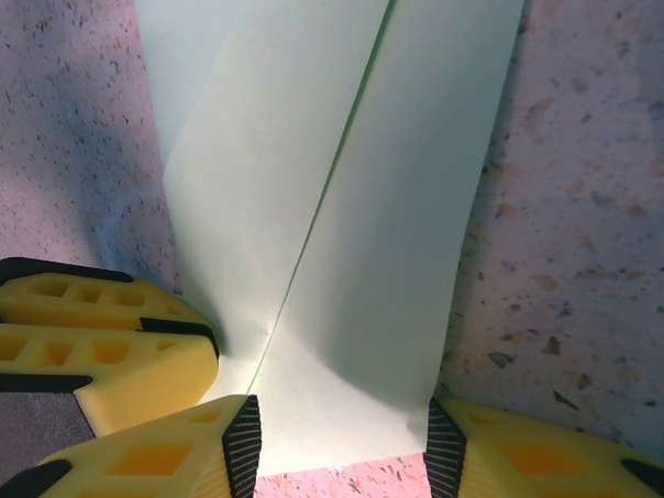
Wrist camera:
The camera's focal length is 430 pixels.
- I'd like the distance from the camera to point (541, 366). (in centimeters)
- Approx. 7.3 centimetres.
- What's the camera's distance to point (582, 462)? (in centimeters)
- Approx. 6.1 centimetres.
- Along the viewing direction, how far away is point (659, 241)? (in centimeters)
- Approx. 5.7 centimetres.
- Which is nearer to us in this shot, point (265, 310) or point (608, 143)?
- Point (608, 143).
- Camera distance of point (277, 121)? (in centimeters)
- Approx. 9.6 centimetres.
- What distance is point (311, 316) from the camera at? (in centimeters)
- Approx. 10.7 centimetres.
